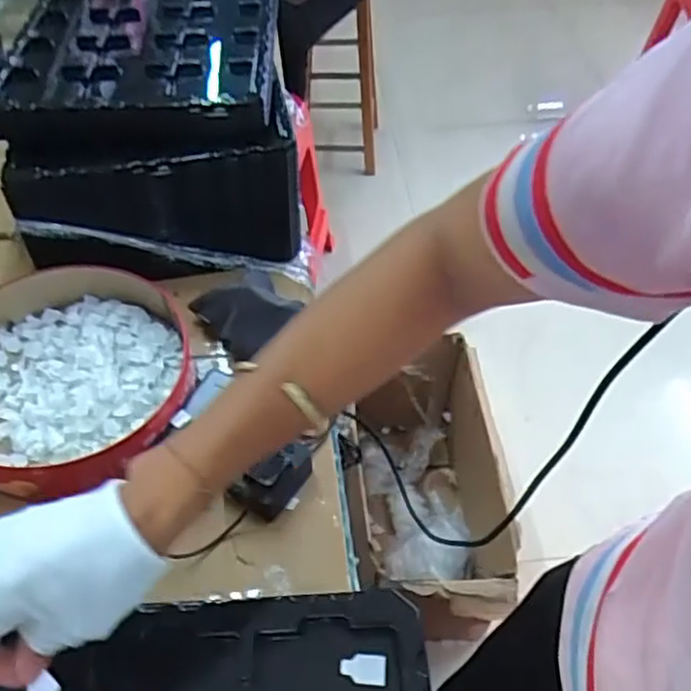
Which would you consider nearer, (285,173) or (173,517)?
(173,517)

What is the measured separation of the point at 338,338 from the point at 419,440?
1.135 metres

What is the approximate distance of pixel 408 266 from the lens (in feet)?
1.301

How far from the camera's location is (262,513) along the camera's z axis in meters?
0.678

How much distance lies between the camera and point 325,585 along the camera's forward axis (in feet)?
2.153

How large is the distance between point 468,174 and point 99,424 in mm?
2065

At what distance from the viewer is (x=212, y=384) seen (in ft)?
2.403

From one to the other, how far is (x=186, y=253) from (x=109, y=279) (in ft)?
0.316

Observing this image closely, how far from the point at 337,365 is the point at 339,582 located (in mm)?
347

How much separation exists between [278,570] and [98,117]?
0.534 meters

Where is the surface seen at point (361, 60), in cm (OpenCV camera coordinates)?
(4.1, -82.7, 206.7)

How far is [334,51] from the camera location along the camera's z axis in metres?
1.977

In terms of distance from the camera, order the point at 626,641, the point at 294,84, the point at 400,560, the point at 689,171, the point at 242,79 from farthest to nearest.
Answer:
the point at 294,84, the point at 400,560, the point at 242,79, the point at 626,641, the point at 689,171

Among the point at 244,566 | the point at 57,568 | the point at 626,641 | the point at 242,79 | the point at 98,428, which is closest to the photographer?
the point at 57,568

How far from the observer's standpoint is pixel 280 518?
2.239 feet

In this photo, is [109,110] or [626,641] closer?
[626,641]

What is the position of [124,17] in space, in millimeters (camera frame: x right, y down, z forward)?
(-299, -439, 940)

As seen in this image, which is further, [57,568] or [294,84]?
[294,84]

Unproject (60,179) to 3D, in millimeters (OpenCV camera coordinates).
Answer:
(-320, -185, 764)

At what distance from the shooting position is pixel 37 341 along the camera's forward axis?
806 millimetres

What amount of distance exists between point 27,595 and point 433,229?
29.4 centimetres

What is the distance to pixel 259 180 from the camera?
822 millimetres

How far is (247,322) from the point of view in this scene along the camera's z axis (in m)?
0.755
